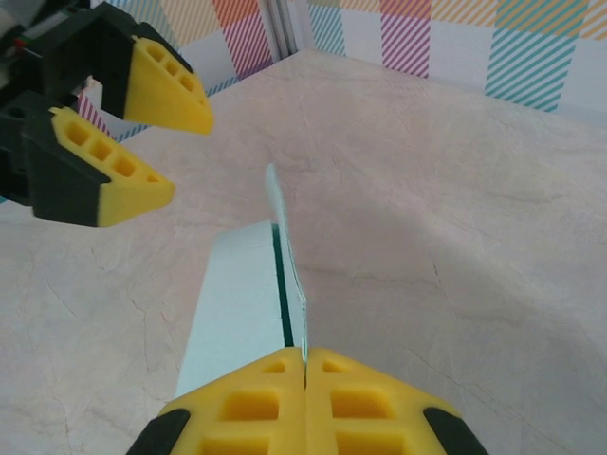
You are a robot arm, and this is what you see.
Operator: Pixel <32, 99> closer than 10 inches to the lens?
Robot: Yes
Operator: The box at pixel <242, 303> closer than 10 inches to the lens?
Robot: Yes
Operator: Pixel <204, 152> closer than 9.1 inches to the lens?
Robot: No
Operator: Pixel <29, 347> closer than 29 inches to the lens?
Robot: Yes
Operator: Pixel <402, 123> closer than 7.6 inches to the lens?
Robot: No
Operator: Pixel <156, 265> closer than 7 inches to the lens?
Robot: No
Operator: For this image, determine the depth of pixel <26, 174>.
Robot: Approx. 6.7 inches
